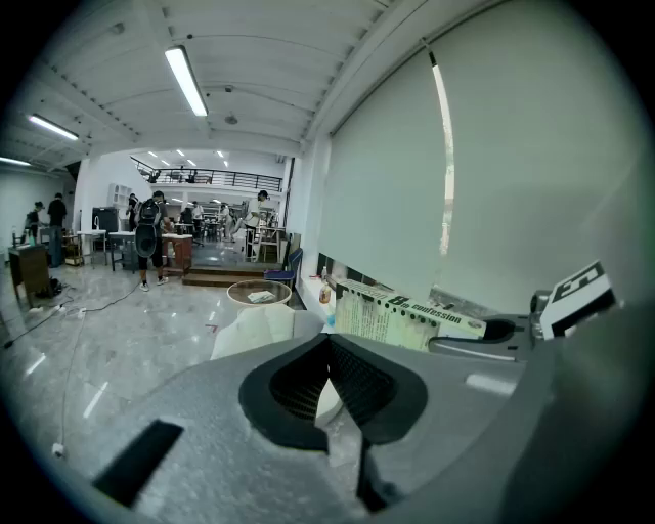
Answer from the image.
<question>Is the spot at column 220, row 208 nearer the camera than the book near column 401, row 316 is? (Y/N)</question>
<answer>N</answer>
